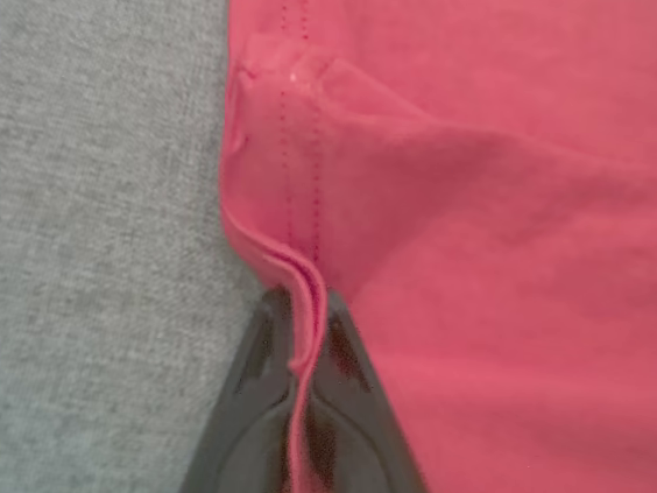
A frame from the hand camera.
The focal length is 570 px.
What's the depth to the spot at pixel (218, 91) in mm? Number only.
116
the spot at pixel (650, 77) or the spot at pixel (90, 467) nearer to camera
spot at pixel (90, 467)
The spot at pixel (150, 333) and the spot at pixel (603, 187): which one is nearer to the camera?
spot at pixel (150, 333)
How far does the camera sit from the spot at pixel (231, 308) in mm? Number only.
95
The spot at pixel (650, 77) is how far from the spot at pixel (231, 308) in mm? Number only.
151
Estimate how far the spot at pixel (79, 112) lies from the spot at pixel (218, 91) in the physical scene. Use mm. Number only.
28
